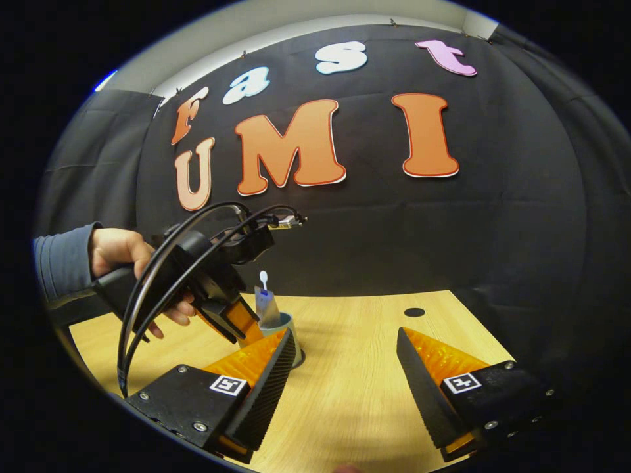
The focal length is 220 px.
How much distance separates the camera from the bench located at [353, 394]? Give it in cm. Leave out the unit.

23.7

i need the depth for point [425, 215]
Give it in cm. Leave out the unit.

49.6

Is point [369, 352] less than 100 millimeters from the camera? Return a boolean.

false

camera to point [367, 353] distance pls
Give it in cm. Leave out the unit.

34.9

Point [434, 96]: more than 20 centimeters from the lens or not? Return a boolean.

true

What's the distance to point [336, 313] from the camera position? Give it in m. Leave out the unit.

0.550

